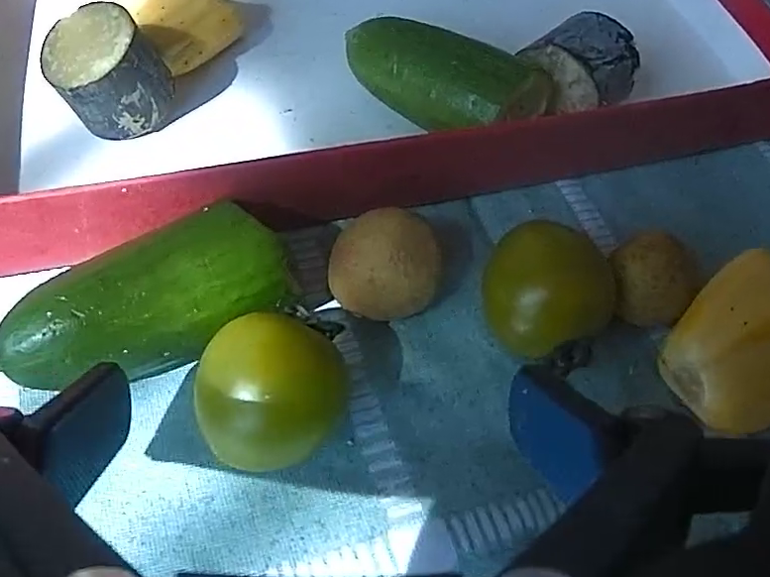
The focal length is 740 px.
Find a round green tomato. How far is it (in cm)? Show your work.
Position in the image: (269, 378)
Opposite edges: (270, 312), (270, 470)
Size in the image = 470 - 312 = 158 px
True size: about 3.5 cm
Depth = focal length * true size / size in the image = 740 * 3.5 / 158 = 16.4 cm
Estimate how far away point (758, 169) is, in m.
0.238
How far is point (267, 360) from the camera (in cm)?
15.3
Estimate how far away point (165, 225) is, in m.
0.199
